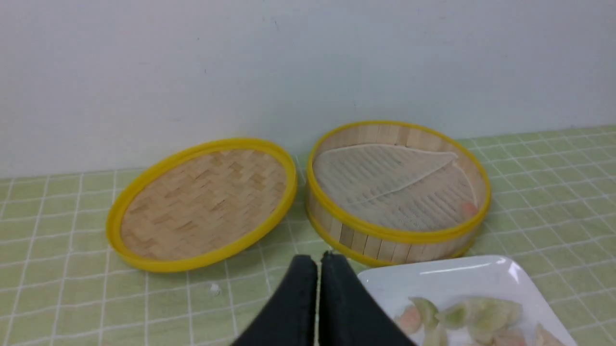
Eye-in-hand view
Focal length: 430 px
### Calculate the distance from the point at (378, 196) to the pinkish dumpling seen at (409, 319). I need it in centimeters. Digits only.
18.5

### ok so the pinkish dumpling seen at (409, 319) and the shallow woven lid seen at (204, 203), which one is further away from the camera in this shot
shallow woven lid

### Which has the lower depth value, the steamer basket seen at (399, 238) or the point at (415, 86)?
steamer basket seen at (399, 238)

